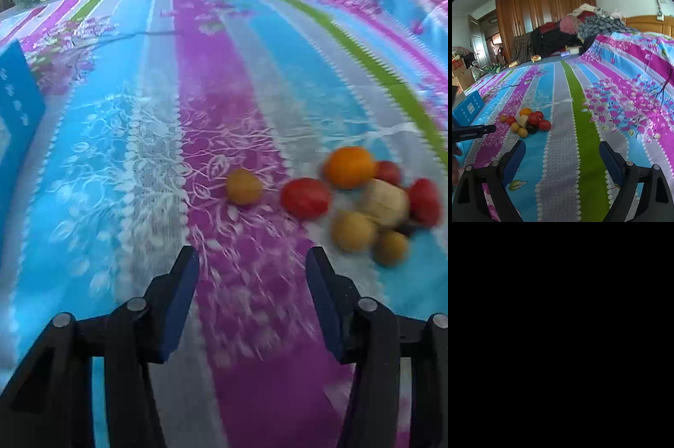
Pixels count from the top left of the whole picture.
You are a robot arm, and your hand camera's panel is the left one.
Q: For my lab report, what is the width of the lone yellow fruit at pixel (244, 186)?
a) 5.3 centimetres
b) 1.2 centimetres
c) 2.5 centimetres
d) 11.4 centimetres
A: c) 2.5 centimetres
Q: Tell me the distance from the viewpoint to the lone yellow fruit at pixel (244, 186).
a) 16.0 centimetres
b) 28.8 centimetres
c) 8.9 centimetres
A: a) 16.0 centimetres
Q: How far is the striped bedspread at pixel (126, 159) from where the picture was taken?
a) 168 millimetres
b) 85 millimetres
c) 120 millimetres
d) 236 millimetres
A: a) 168 millimetres
